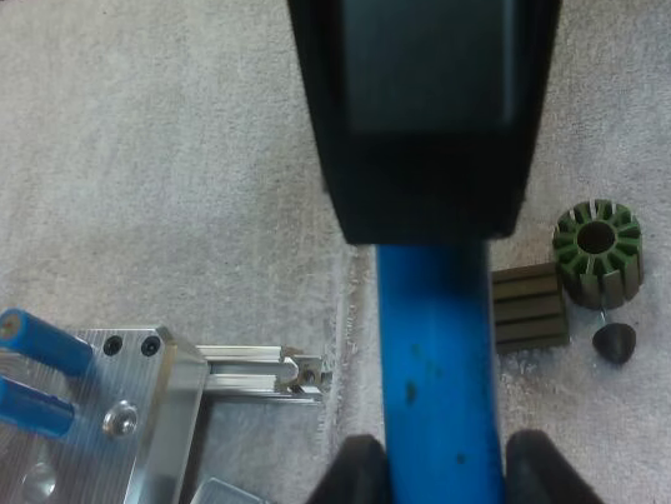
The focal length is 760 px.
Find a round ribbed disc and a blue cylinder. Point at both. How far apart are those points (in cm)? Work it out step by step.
Round ribbed disc: pixel (599, 234), depth ≈ 35.4 cm
Blue cylinder: pixel (435, 300), depth ≈ 9.5 cm
Gap in the image plane ≈ 8.5 cm
Depth gap = 35.4 − 9.5 = 25.9 cm
Total distance = √(gap in the image plane² + depth gap²) = √(8.5² + 25.9²) = 27.3 cm
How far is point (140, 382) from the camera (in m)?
0.367
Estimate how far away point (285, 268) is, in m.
0.440
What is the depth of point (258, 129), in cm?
49.3
